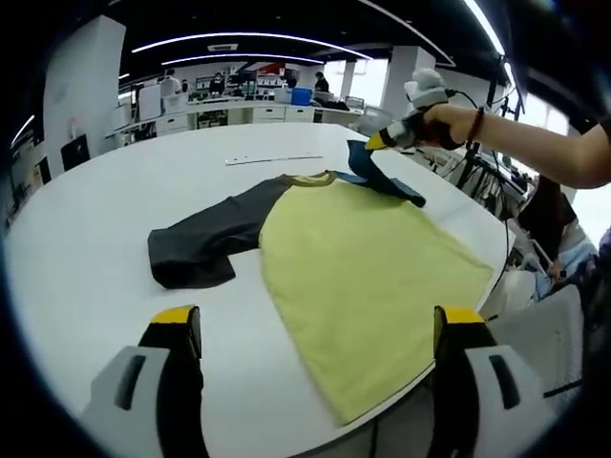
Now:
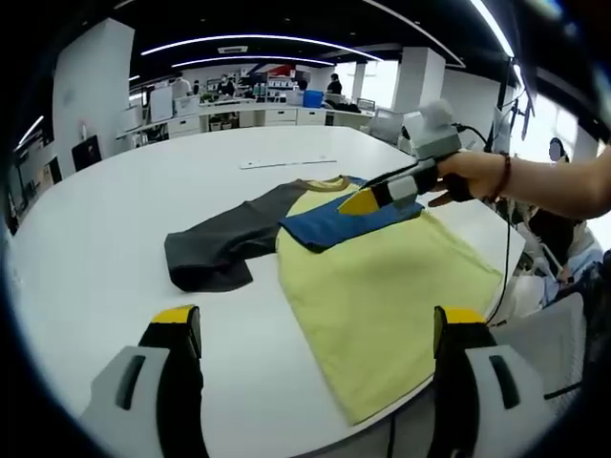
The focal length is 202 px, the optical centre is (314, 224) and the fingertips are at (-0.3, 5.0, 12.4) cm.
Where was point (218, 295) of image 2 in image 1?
[200, 291]
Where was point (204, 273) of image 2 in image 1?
[186, 269]
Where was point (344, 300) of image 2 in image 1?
[329, 296]
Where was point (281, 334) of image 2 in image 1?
[265, 332]
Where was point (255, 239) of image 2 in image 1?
[238, 235]
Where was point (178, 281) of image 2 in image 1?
[159, 277]
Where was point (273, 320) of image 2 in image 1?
[257, 317]
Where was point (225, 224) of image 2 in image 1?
[209, 220]
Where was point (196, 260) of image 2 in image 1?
[178, 256]
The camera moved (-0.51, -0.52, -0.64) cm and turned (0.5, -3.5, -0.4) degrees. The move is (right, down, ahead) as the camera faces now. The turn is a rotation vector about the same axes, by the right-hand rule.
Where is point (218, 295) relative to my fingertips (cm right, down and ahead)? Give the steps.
Same point in image 1: (200, 291)
Lens distortion: too large to triangulate
Depth ≈ 21.1 cm
Right of the camera ≈ -11.5 cm
Down from the camera ≈ 8.5 cm
From the fingertips = (right, down, depth) - fingertips = (-11.5, 8.5, 21.1) - (-0.3, 5.0, 12.4) = (-11.2, 3.5, 8.7) cm
Between the fingers? no
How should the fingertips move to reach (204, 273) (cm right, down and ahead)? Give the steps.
Same point in image 1: (186, 269)
Lens distortion: too large to triangulate
Depth ≈ 22.0 cm
Right of the camera ≈ -13.7 cm
Down from the camera ≈ 6.1 cm
From the fingertips = (right, down, depth) - fingertips = (-13.7, 6.1, 22.0) - (-0.3, 5.0, 12.4) = (-13.4, 1.1, 9.6) cm
Between the fingers? no
